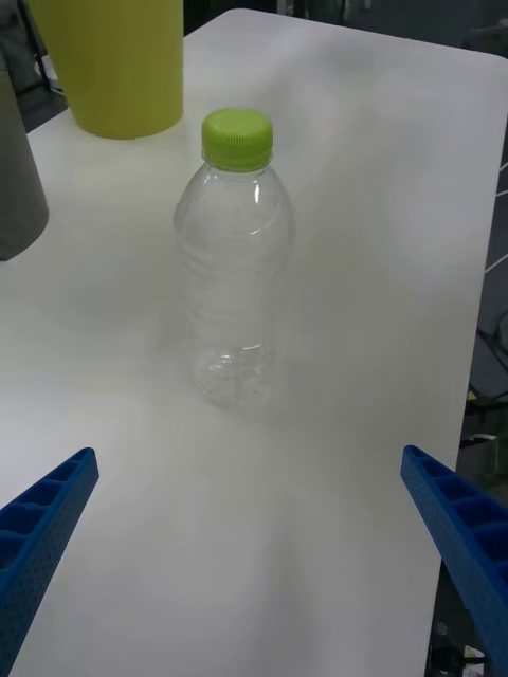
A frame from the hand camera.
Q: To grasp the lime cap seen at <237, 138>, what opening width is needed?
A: 3.1 cm
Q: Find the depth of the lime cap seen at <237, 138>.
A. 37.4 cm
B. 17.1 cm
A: B
